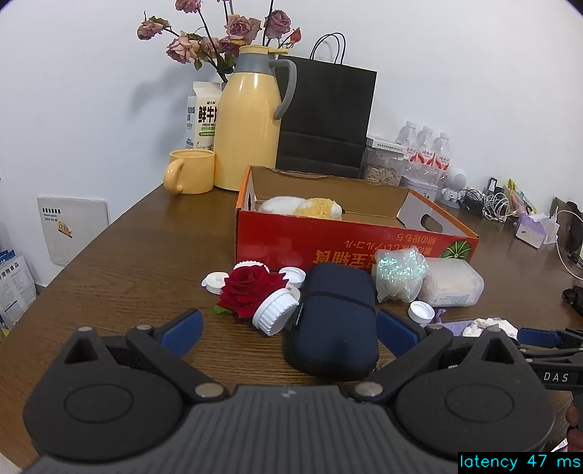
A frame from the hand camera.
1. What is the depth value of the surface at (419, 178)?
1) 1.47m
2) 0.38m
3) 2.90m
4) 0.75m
4
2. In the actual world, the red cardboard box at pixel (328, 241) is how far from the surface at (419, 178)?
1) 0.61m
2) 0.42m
1
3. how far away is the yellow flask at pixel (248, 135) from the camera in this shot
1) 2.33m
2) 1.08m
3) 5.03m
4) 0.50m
4
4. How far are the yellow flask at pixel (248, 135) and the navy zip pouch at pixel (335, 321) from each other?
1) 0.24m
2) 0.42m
2
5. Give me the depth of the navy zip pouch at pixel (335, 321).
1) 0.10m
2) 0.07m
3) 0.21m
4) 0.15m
3
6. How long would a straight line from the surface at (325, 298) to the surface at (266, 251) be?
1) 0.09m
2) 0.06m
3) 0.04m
1
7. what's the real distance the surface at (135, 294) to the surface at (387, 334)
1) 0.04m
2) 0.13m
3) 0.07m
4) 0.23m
4
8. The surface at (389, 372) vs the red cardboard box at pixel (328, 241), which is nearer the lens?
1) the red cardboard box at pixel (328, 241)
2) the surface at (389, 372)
2
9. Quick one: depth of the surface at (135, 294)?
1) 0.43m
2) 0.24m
2
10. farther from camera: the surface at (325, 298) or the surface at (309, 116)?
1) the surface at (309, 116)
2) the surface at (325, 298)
1
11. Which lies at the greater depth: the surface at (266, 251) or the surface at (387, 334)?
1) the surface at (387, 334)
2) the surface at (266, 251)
2
